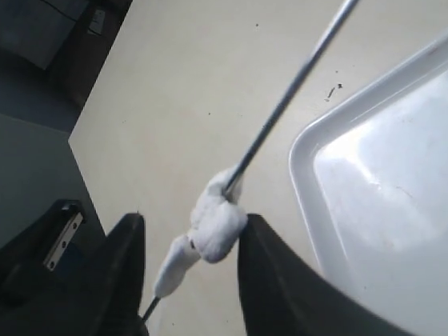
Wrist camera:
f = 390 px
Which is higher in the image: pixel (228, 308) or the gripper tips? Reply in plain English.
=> The gripper tips are higher in the image.
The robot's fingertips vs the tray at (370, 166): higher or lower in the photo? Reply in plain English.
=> In the photo, the robot's fingertips appear lower than the tray at (370, 166).
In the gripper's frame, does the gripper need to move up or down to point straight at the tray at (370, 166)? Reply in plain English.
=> It's down in the gripper's frame.
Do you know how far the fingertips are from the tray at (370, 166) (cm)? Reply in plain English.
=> That's about 18.1 centimetres.
